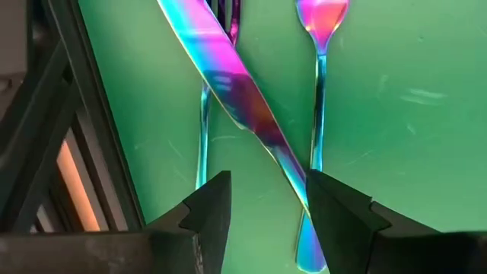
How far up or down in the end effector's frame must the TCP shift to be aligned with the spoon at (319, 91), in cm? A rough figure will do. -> Up by 4 centimetres.
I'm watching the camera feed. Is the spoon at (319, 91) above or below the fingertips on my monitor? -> Above.
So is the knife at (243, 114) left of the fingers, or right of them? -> Left.
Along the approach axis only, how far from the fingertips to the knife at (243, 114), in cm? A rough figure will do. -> Around 2 centimetres.
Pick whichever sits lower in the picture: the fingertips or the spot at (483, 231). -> The spot at (483, 231).
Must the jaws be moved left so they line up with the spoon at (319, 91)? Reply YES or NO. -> NO.
